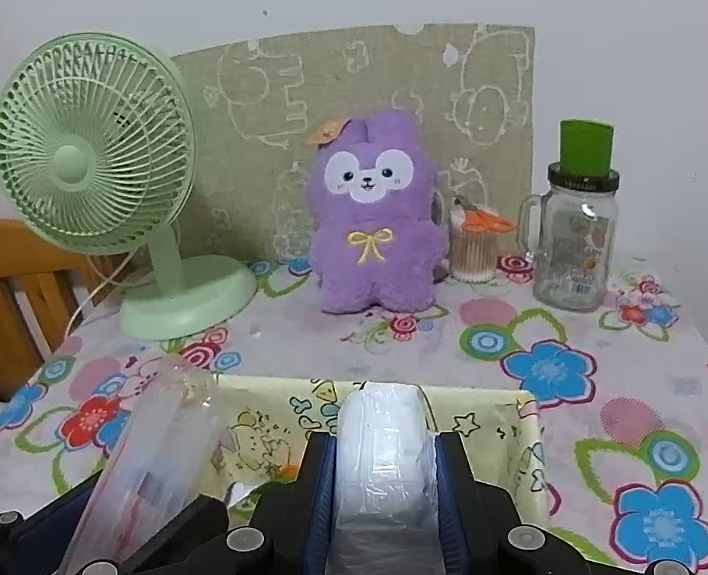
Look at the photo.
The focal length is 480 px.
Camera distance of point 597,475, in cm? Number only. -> 27.3
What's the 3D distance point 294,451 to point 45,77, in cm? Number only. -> 36.9
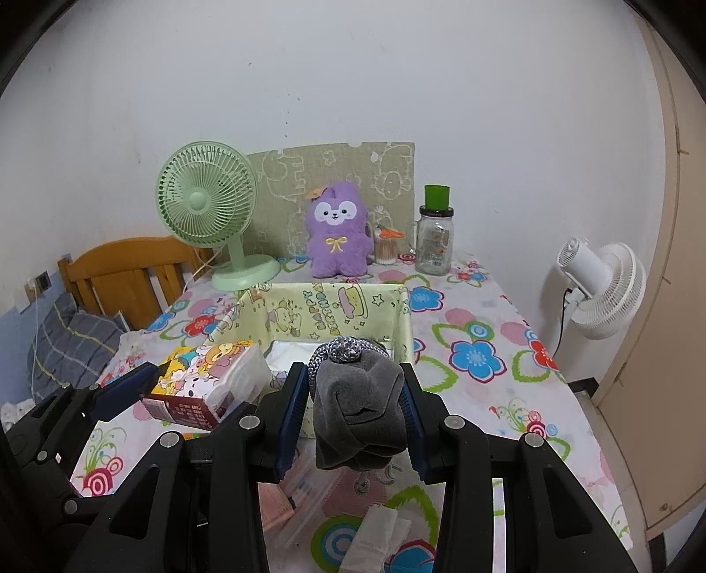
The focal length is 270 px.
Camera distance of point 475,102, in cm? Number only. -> 47.5
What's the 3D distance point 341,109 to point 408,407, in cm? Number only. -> 64.8
